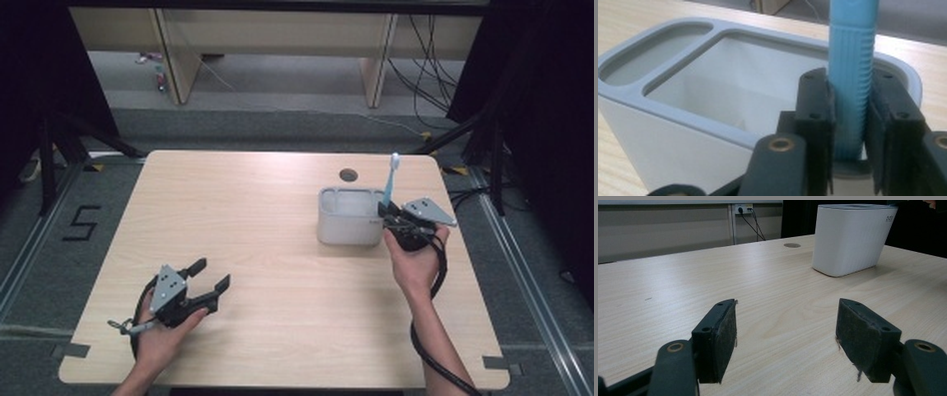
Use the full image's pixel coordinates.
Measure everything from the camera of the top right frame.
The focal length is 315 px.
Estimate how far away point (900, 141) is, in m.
0.07
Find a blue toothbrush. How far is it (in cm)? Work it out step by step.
Position in the image: (855, 36)
Opposite edges: (829, 33), (874, 36)
Span in the image = √((874 − 829)² + (36 − 33)²) = 45 px
True span ≈ 1.2 cm
Distance from the camera = focal length × true span ÷ span in the image = 315 × 1.2 ÷ 45 = 8.4 cm
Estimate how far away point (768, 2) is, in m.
1.75
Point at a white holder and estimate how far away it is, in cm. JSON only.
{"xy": [654, 117], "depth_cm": 12.3}
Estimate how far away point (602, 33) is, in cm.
40.3
